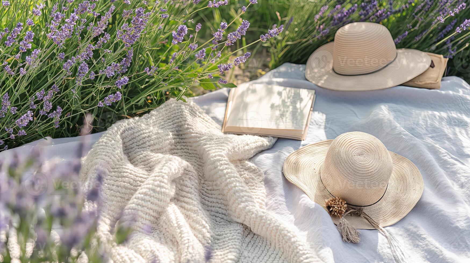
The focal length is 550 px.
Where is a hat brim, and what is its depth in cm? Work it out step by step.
Position in the image: (380, 210)
Opposite edges: (284, 166), (417, 200)
Apparent size = √((417 - 284)² + (200 - 166)²) = 137 px
Actual size ≈ 36.8 cm
Depth = focal length × actual size / apparent size = 550 × 36.8 / 137 = 147.7 cm
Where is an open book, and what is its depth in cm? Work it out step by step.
Position in the image: (269, 111)
Opposite edges: (225, 111), (311, 111)
Apparent size = 311 - 225 = 86 px
Actual size ≈ 26.5 cm
Depth = focal length × actual size / apparent size = 550 × 26.5 / 86 = 169.5 cm
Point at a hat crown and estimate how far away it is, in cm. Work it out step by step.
Position in the image: (357, 168)
Opposite edges: (351, 132), (362, 205)
Apparent size = √((362 - 351)² + (205 - 132)²) = 74 px
Actual size ≈ 18.5 cm
Depth = focal length × actual size / apparent size = 550 × 18.5 / 74 = 137.5 cm
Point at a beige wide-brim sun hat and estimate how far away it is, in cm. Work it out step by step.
Position in the image: (363, 172)
Opposite edges: (287, 157), (421, 194)
Apparent size = √((421 - 287)² + (194 - 157)²) = 139 px
Actual size ≈ 36.1 cm
Depth = focal length × actual size / apparent size = 550 × 36.1 / 139 = 142.8 cm
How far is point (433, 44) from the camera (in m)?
1.997
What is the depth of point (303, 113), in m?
1.710
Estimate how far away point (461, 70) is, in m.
1.952
